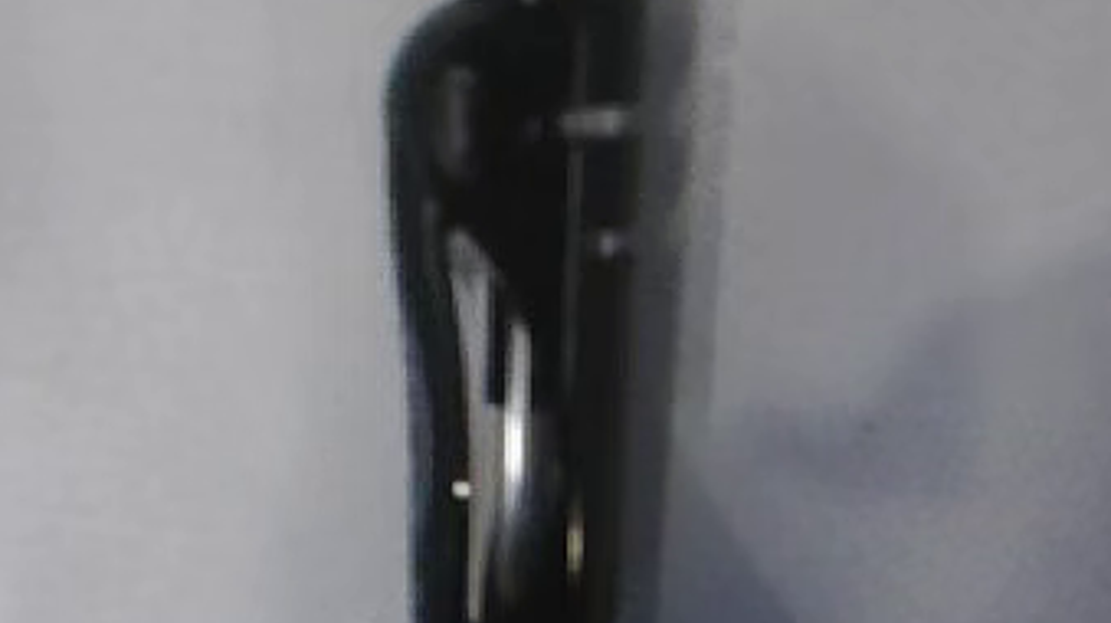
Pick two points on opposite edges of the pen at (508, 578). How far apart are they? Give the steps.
Physical size ≈ 1.4 cm
Endpoints: (413, 574), (616, 583)
Size in the image = √((616 − 413)² + (583 − 574)²) = 203 px
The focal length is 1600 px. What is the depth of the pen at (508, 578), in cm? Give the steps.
Depth = focal length × physical size ÷ size in the image = 1600 × 1.4 ÷ 203 = 11.0 cm
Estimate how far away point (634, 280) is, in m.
0.109
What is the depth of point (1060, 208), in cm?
10.5
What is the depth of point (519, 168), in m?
0.098
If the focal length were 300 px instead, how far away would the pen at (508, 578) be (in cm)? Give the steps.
Depth = focal length × physical size ÷ size in the image = 300 × 1.4 ÷ 203 = 2.1 cm
